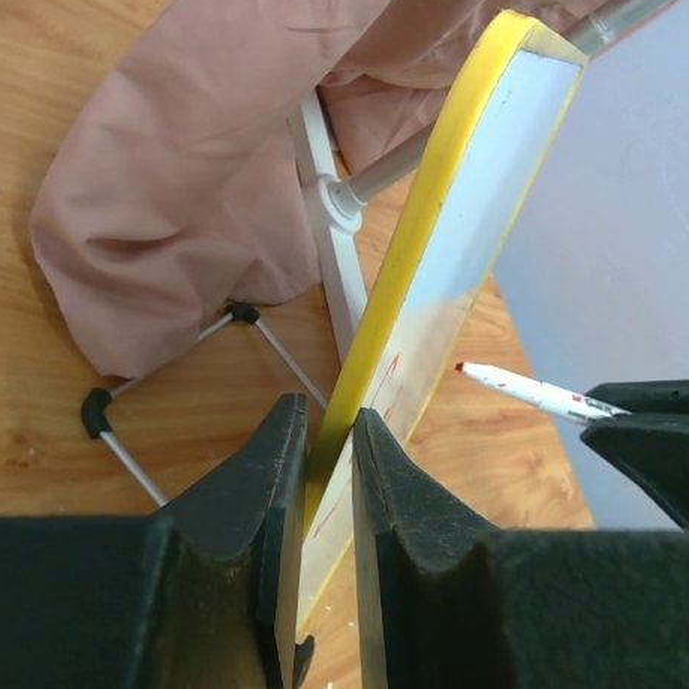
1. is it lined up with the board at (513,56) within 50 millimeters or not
No
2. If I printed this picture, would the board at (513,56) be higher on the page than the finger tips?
Yes
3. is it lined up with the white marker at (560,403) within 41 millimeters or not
No
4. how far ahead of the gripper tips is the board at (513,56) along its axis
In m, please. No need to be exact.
About 0.03 meters
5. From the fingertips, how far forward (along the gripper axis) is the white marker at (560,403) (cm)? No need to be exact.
About 4 centimeters
